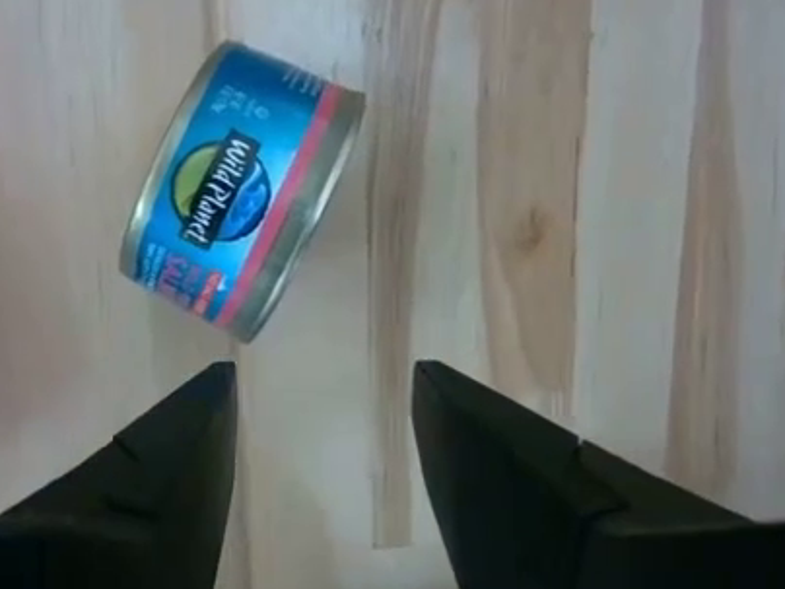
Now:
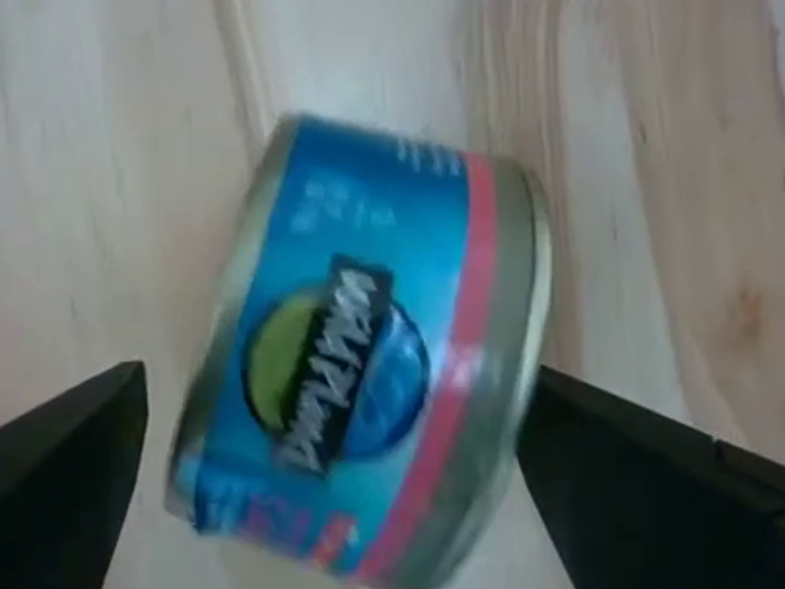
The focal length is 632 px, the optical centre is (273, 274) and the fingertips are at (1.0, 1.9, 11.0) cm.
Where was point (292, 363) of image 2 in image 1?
[198, 183]
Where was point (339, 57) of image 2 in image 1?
[283, 6]
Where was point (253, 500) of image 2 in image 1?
[168, 258]
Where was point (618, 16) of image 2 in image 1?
[484, 4]
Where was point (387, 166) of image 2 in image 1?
[274, 82]
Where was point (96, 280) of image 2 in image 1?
[91, 139]
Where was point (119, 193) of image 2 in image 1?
[112, 78]
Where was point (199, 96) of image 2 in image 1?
[178, 16]
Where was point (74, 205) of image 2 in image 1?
[80, 82]
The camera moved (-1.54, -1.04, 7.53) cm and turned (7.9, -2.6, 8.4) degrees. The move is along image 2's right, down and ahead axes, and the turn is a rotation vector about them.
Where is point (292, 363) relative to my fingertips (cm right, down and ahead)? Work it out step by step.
Same point in image 1: (198, 183)
Lens distortion: small
Without the rotation = (198, 183) rotated by (-7.9, 2.6, -8.4) degrees = (221, 280)
Disparity in y = 280 - 363 = -83 px
Pixels from centre = 280 - 274 = 6 px
Depth = (focal length * move down - pixels from centre * move ahead) / disparity = (632 * (-1.04) - 6 * 7.53) / (-83) = (-657.28 - 45.18) / (-83) = -702.46 / (-83) = 8.5 cm
Right of the camera = (x - centre x) * depth / focal length = (292 - 273) * 8.5 / 632 = 0.3 cm
Down from the camera = (y - centre y) * depth / focal length = (363 - 274) * 8.5 / 632 = 1.2 cm
From the fingertips = (right, down, depth) - fingertips = (0.3, 1.2, 8.5) - (1.0, 1.9, 11.0) = (-0.7, -0.7, -2.5) cm
Would closing now pinch that exact spot? maybe
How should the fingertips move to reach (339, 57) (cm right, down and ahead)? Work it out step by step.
Same point in image 1: (283, 6)
Lens distortion: small
Without the rotation = (283, 6) rotated by (-7.9, 2.6, -8.4) degrees = (279, 103)
Disparity in x = 279 - 339 = -60 px
Pixels from centre = 279 - 273 = 6 px
Depth = (focal length * move right - pixels from centre * move ahead) / disparity = (632 * (-1.54) - 6 * 7.53) / (-60) = (-973.28 - 45.18) / (-60) = -1018.46 / (-60) = 17.0 cm
Right of the camera = (x - centre x) * depth / focal length = (339 - 273) * 17.0 / 632 = 1.8 cm
Down from the camera = (y - centre y) * depth / focal length = (57 - 274) * 17.0 / 632 = -5.8 cm
From the fingertips = (right, down, depth) - fingertips = (1.8, -5.8, 17.0) - (1.0, 1.9, 11.0) = (0.8, -7.7, 6.0) cm
Would closing now pinch that exact spot? no
